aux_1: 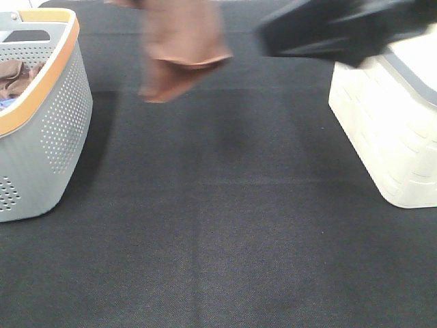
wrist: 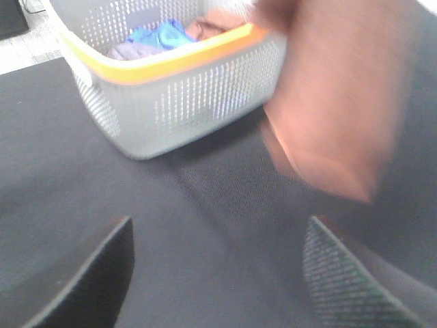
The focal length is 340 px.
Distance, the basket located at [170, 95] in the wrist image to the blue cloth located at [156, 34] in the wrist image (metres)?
0.272 m

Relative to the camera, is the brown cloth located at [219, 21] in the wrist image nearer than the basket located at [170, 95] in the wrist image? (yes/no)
no

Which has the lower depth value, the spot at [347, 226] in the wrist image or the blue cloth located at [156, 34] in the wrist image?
the spot at [347, 226] in the wrist image

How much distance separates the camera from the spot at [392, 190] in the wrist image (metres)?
0.547 m

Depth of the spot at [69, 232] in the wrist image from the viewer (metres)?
0.454 m

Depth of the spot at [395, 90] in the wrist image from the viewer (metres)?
0.709 m

